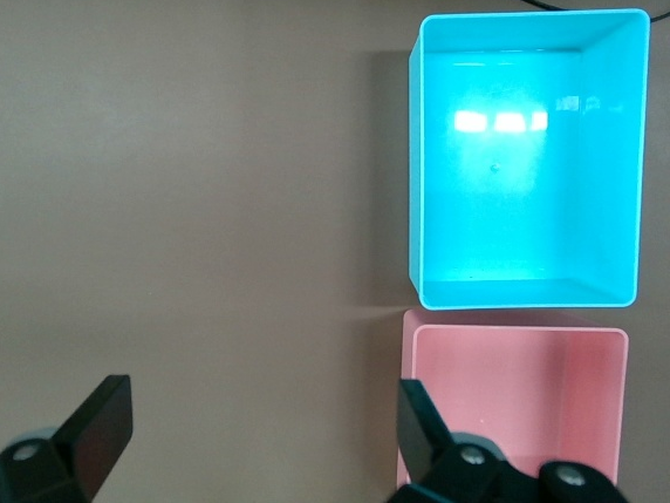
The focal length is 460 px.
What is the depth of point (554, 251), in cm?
59.7
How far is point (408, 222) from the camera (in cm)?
60.3
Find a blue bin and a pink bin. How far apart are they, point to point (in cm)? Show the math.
Blue bin: pixel (527, 101), depth: about 58.4 cm
Pink bin: pixel (535, 386), depth: about 61.4 cm
Offset in the image plane: about 38.2 cm
Depth offset = 61.4 - 58.4 = 3.0 cm
Total distance = sqrt(offset in the image plane^2 + depth offset^2) = sqrt(38.2^2 + 3.0^2) = 38.3 cm
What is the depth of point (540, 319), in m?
0.549
